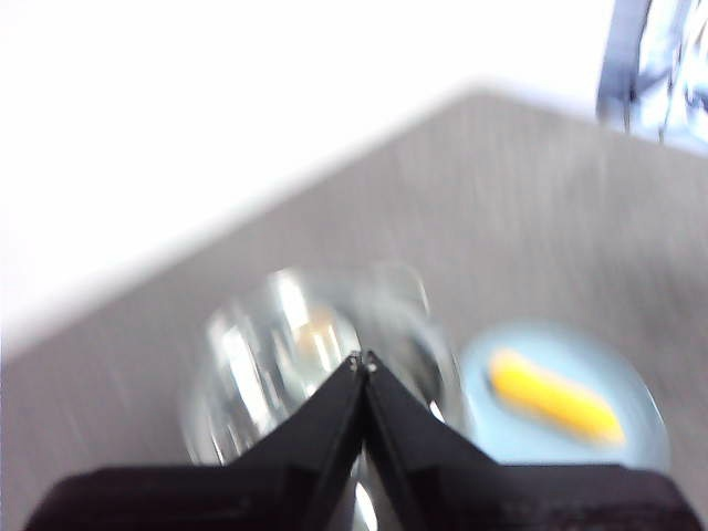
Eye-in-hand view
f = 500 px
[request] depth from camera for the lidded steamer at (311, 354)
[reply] It's roughly 413 mm from the lens.
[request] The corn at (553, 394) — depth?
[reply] It's about 541 mm away.
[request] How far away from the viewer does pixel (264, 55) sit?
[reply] Depth: 816 mm.
